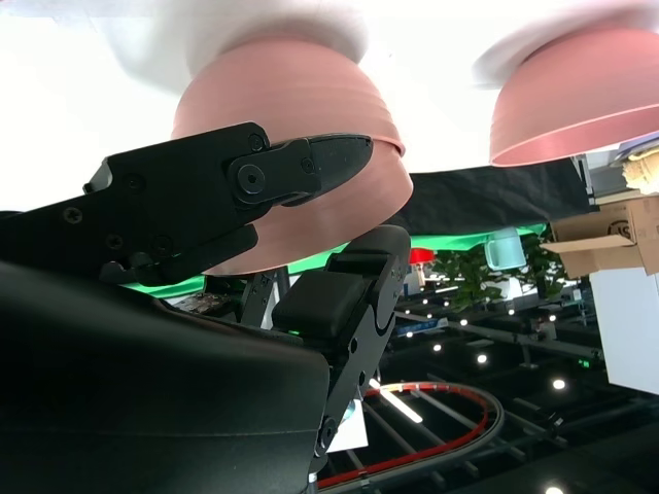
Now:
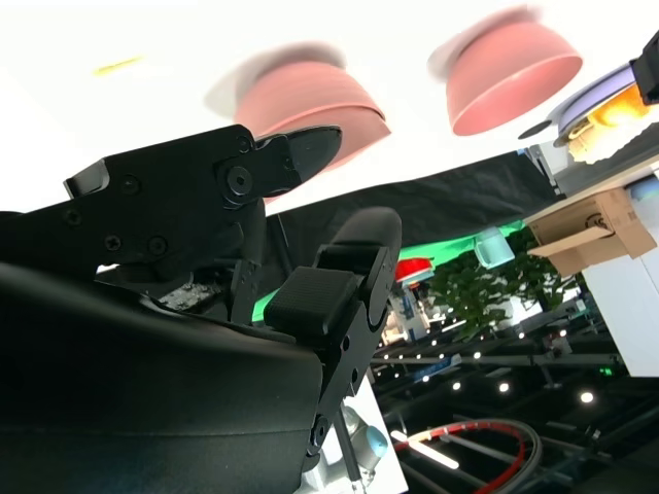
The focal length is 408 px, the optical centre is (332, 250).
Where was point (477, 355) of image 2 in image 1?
[463, 322]
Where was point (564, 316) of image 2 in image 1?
[558, 302]
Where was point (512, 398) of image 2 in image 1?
[487, 370]
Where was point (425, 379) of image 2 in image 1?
[409, 335]
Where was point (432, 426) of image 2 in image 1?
[406, 380]
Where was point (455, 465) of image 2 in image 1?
[419, 420]
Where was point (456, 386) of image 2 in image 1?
[437, 348]
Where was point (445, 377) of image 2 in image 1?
[428, 336]
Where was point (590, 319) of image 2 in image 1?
[582, 310]
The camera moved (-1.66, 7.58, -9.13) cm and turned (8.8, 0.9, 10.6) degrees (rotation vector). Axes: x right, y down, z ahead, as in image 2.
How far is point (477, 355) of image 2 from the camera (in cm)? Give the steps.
Match in image 1: (463, 322)
Lens distortion: small
With the camera's turn undone = (463, 322) rotated by (-8.8, -0.9, -10.6) degrees = (478, 362)
Parallax in y = 362 − 355 = 7 px, too small to triangulate
Depth ≈ 614.0 cm
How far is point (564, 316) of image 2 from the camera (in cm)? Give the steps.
Match in image 1: (558, 302)
Lens distortion: small
With the camera's turn undone = (558, 302) rotated by (-8.8, -0.9, -10.6) degrees = (567, 323)
Parallax in y = 323 − 316 = 7 px, too small to triangulate
Depth ≈ 575.1 cm
